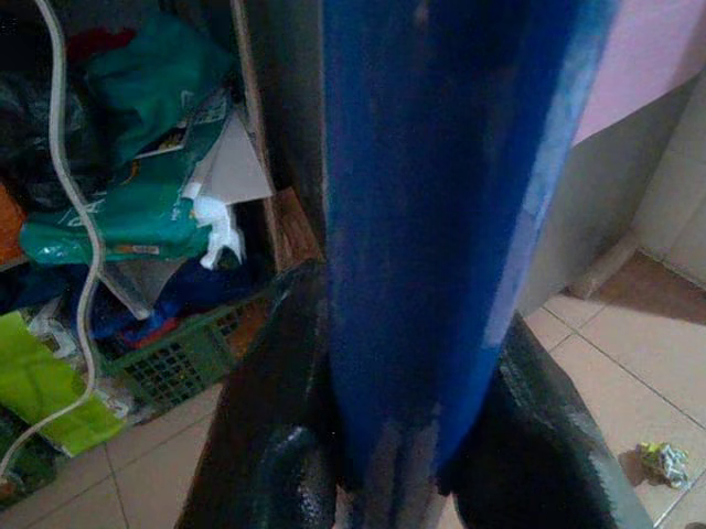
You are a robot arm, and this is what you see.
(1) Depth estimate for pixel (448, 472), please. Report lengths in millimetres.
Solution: 63 millimetres.
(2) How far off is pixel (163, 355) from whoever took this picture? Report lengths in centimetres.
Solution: 69 centimetres.
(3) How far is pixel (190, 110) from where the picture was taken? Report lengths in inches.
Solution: 23 inches.
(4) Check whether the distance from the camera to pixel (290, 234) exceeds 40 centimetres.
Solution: Yes.
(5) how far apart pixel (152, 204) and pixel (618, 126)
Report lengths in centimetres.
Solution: 60 centimetres.
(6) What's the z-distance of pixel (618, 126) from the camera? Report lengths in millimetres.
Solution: 595 millimetres.
